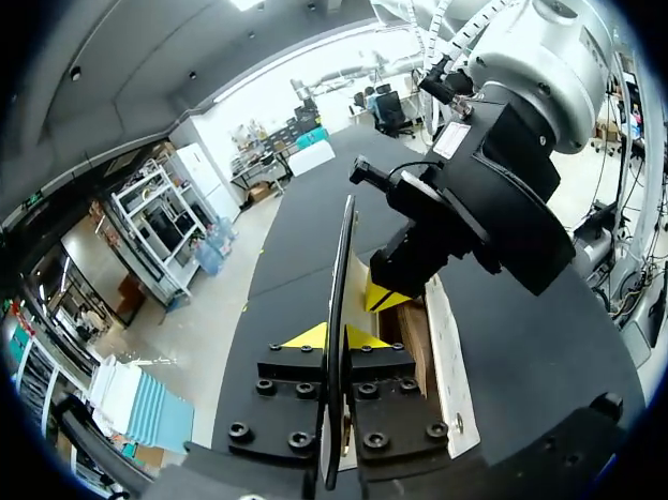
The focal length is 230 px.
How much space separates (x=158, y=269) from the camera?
2437 millimetres

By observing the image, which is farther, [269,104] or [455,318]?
[269,104]

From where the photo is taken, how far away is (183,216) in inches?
135.32

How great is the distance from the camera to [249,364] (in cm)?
40.1

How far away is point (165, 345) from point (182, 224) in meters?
2.138

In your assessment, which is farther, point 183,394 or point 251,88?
point 251,88

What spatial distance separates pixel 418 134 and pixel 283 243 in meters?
4.033

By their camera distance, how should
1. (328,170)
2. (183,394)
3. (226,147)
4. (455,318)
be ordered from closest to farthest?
(455,318), (328,170), (183,394), (226,147)

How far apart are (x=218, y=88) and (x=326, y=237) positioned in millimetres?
5372

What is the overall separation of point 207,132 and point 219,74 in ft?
4.936

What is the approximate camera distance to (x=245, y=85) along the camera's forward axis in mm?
4081

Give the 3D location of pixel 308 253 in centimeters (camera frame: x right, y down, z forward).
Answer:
(-7.2, 0.9, 63.1)

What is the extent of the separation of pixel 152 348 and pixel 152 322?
80.8 centimetres

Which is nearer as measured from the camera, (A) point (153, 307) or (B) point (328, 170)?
(B) point (328, 170)

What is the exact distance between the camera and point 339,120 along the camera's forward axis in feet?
15.156

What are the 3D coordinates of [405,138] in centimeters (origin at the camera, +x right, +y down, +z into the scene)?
(134.8, -208.8, 374.8)

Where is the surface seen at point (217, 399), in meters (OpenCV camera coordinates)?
(-0.870, 1.124, 1.253)

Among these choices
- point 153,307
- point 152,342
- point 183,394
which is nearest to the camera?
point 183,394

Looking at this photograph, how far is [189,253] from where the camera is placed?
11.302 feet

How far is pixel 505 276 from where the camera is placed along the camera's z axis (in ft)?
0.960

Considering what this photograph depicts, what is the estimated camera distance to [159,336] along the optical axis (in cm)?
238.6

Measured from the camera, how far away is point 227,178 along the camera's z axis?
15.659ft

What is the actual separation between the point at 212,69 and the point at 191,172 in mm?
2518
